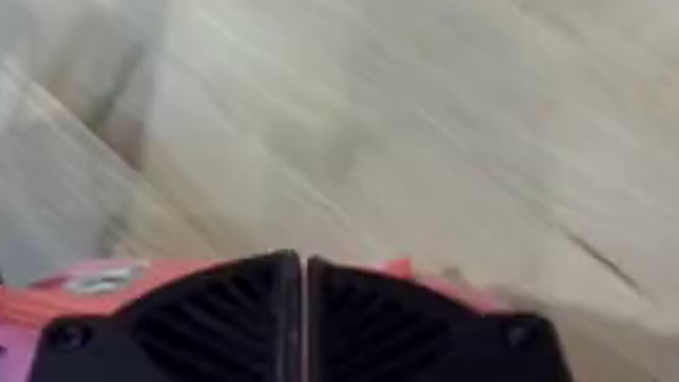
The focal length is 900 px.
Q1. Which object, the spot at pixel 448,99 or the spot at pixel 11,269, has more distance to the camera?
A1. The spot at pixel 11,269.

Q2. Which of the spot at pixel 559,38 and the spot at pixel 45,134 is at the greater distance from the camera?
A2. The spot at pixel 45,134.

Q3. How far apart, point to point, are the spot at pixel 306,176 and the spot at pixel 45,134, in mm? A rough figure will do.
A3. 136 mm.

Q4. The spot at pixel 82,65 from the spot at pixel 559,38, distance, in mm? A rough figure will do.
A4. 215 mm.

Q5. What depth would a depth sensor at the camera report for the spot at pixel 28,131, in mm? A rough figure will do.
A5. 420 mm.

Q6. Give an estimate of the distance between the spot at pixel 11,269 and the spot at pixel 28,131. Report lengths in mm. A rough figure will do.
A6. 66 mm.

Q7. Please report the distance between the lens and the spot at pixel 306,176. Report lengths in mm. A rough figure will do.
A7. 365 mm.

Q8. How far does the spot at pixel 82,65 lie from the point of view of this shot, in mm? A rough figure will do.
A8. 414 mm.

